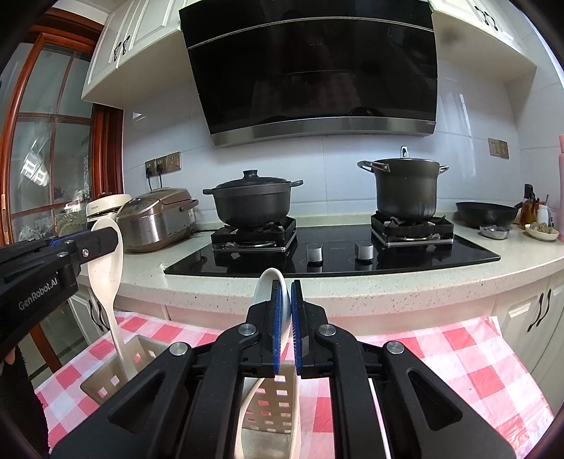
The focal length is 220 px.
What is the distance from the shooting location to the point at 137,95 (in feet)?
2.808

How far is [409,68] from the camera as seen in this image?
1.643 ft

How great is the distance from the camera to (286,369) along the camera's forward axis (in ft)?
0.395

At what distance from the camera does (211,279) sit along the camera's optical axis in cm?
41.6

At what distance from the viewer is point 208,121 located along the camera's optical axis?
0.743m

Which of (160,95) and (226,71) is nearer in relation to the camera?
(226,71)

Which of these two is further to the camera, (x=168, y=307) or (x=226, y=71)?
(x=226, y=71)

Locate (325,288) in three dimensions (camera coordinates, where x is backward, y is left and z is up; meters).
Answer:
(-0.345, -0.069, -0.089)

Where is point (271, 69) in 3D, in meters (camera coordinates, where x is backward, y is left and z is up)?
(-0.591, 0.039, 0.565)

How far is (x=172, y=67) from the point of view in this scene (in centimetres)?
70.6

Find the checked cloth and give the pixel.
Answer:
(458, 357)

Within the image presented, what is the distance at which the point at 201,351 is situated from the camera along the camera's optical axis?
0.070 meters

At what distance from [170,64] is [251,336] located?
1130mm

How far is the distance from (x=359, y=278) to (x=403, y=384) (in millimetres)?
332

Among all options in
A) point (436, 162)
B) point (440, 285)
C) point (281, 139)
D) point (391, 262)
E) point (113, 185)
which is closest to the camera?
point (440, 285)

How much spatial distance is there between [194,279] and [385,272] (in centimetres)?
38.0

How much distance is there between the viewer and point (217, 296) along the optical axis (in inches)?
13.81

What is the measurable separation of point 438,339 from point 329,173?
724 millimetres
